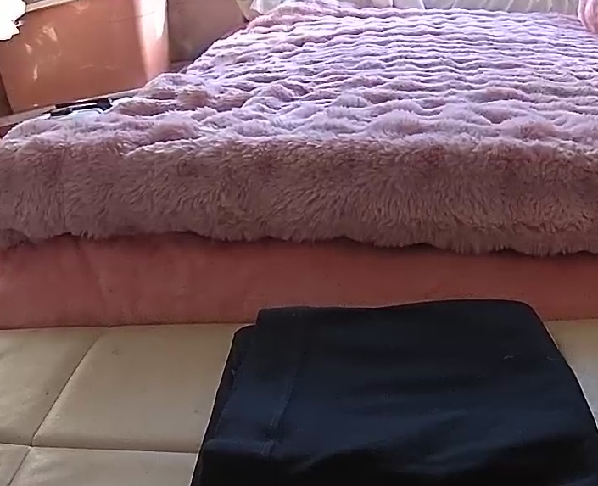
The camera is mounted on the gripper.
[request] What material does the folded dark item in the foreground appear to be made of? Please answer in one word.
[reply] Fabric
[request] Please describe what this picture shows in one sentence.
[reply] A folded black garment lies on a cream padded surface in front of a bed covered with a fluffy pink blanket.
[request] I'm wondering how far the black pants at x=403, y=433 is from the fluffy pink blanket at x=466, y=132.
[reply] 351 millimetres.
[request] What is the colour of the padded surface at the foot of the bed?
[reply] Cream or pale beige
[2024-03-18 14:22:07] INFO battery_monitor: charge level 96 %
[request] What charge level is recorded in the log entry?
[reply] 96 %
